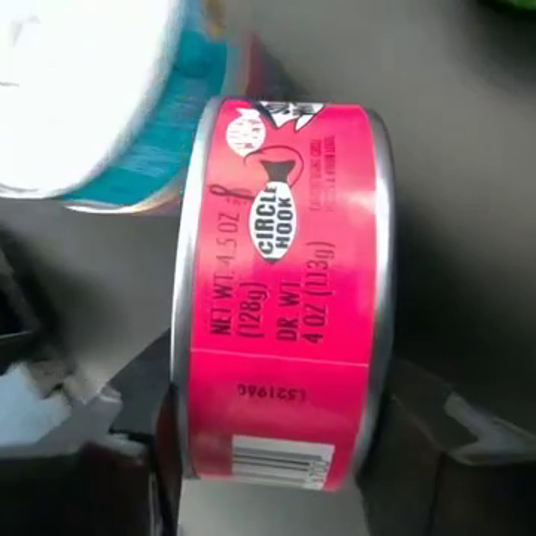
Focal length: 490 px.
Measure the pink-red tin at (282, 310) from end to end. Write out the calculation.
Real span ≈ 6.8 cm
Endpoints: (273, 483), (293, 103)
Span in pixels = sqrt((293 - 273)^2 + (483 - 103)^2) = 381 px
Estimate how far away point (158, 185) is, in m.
0.135
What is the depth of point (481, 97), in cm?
14.5
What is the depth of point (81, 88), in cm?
12.1
